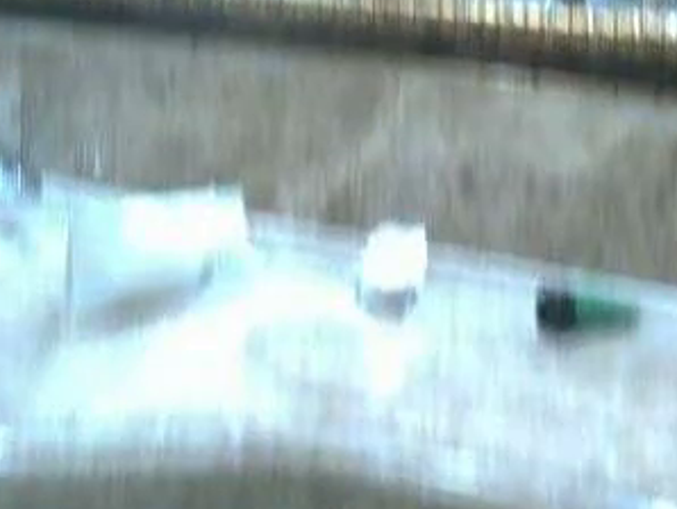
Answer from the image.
The point at x=69, y=469 lies at roughly 309 mm from the camera.
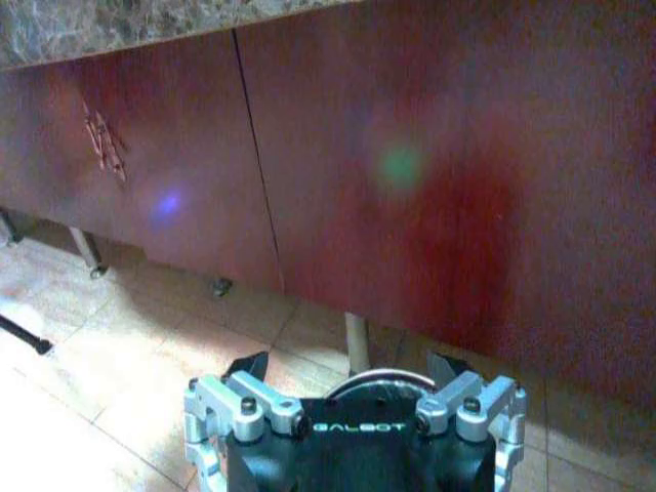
The point at x=33, y=22 lies at roughly 346 mm from the camera.
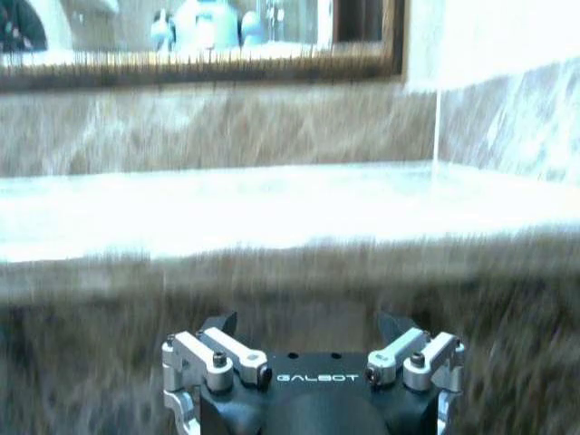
The point at x=390, y=73 lies at roughly 568 mm from the camera.
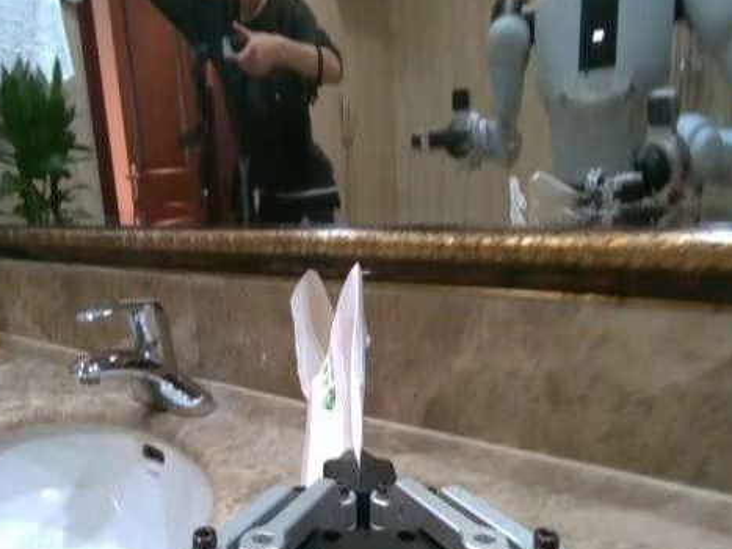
The point at x=173, y=43 lies at roughly 2352 mm from the camera.
